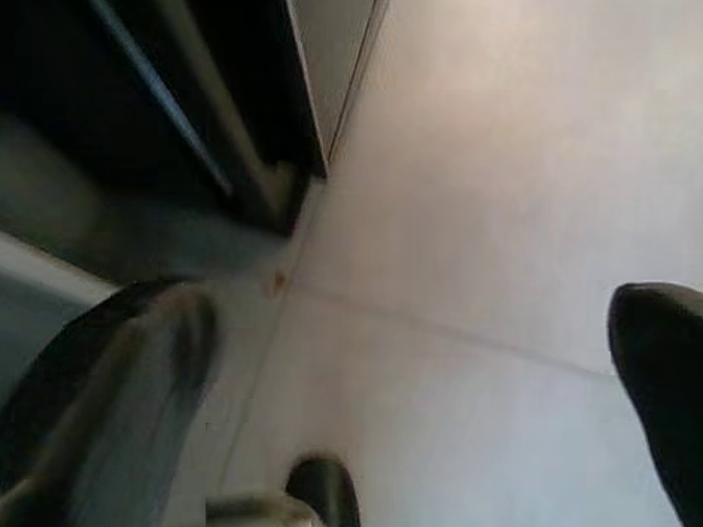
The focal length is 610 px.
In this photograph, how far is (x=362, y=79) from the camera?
0.696m

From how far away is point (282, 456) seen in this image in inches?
24.21

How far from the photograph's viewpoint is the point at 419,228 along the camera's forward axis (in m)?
0.652

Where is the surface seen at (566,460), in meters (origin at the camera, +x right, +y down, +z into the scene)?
(0.215, 0.197, 0.591)

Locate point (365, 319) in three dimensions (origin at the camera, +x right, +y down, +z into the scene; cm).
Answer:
(1.6, 5.8, 63.6)

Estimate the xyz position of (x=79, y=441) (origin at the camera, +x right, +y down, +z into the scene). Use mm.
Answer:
(-27, 18, 63)

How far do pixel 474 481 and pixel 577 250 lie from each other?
0.263 metres

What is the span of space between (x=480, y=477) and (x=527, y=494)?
4.9 centimetres

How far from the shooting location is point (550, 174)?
0.658 metres

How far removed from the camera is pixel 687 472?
0.265 ft

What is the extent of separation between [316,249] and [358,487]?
24.7 cm

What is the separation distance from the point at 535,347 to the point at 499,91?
0.972 ft

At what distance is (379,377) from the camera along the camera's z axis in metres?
0.624

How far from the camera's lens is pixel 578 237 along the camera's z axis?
63.9cm

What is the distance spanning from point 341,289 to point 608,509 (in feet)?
1.129

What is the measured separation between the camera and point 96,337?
0.247 feet

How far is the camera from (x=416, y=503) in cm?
60.0

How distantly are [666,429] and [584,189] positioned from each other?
2.017 ft
